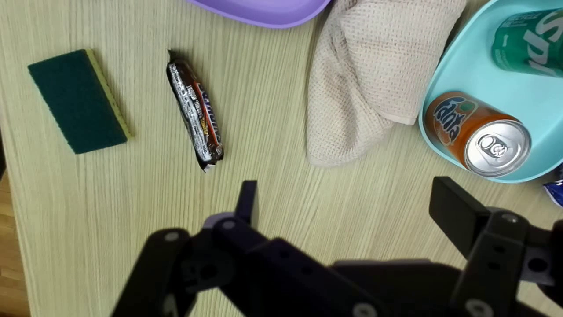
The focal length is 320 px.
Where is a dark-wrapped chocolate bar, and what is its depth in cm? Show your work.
Position in the image: (196, 116)
Endpoints: (181, 113), (210, 102)
Span in pixels = √((210 - 181)² + (113 - 102)²) = 31 px
Physical span ≈ 3.4 cm
Depth = focal length × physical span / span in pixels = 320 × 3.4 / 31 = 35.1 cm
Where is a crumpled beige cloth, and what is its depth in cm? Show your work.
Position in the image: (374, 75)
Endpoints: (315, 49), (423, 97)
Span in pixels = √((423 - 315)² + (97 - 49)²) = 118 px
Physical span ≈ 11.7 cm
Depth = focal length × physical span / span in pixels = 320 × 11.7 / 118 = 31.7 cm
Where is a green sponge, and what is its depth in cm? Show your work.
Position in the image: (82, 101)
Endpoints: (53, 115), (109, 89)
Span in pixels = √((109 - 53)² + (115 - 89)²) = 62 px
Physical span ≈ 7.2 cm
Depth = focal length × physical span / span in pixels = 320 × 7.2 / 62 = 37.2 cm
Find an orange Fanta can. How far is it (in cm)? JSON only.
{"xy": [480, 132], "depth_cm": 27.1}
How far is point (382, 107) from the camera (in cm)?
31.8
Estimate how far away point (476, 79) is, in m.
0.352
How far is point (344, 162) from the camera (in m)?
0.366
